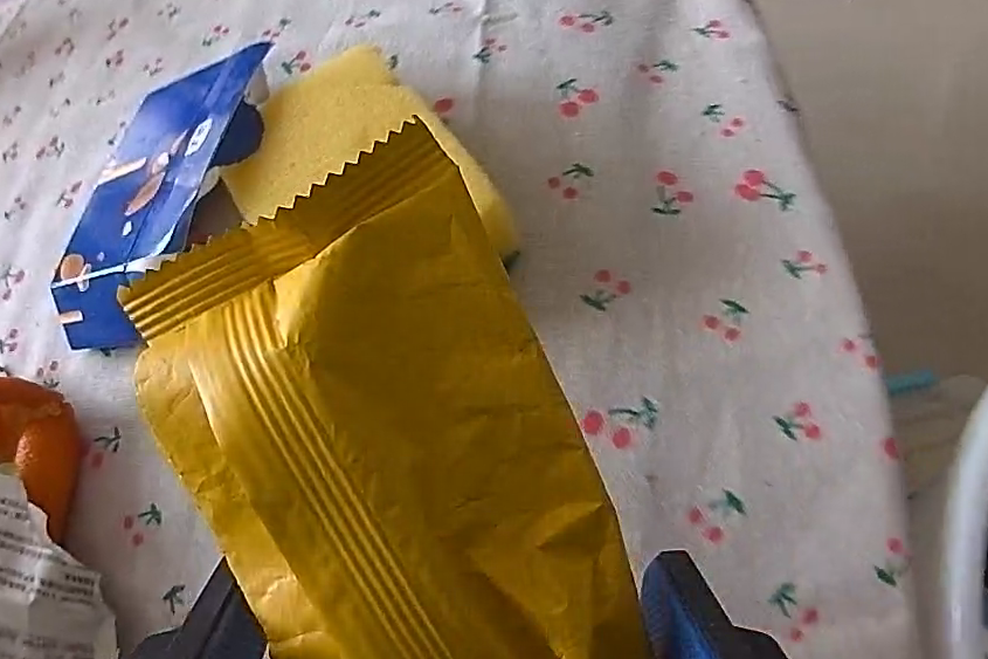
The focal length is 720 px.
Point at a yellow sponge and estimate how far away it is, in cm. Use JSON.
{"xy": [339, 109], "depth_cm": 19.7}
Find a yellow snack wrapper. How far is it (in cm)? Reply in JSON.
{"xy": [346, 384], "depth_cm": 9.1}
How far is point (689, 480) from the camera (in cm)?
16.8
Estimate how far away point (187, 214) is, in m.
0.187
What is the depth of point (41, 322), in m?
0.236
